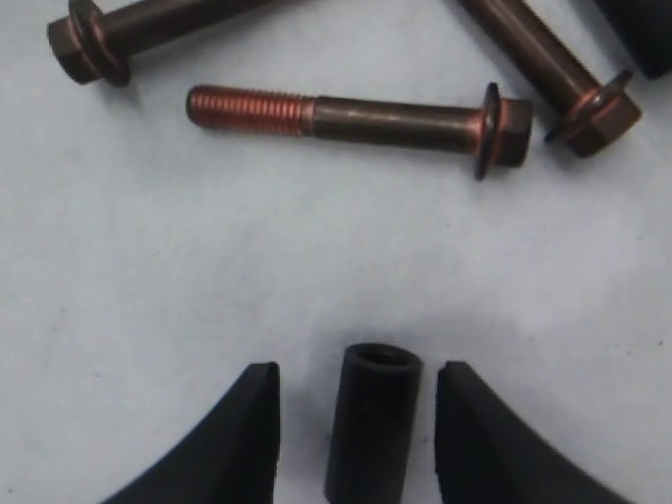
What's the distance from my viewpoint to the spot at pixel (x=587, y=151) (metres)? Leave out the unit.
0.115
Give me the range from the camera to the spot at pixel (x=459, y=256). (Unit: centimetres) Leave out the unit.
13.0
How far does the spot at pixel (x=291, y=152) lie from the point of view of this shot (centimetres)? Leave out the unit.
13.1
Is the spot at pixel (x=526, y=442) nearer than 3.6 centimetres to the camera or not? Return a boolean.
false
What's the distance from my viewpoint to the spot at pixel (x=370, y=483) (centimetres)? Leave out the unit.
12.4
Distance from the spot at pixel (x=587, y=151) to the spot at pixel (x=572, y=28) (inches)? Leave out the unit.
1.1
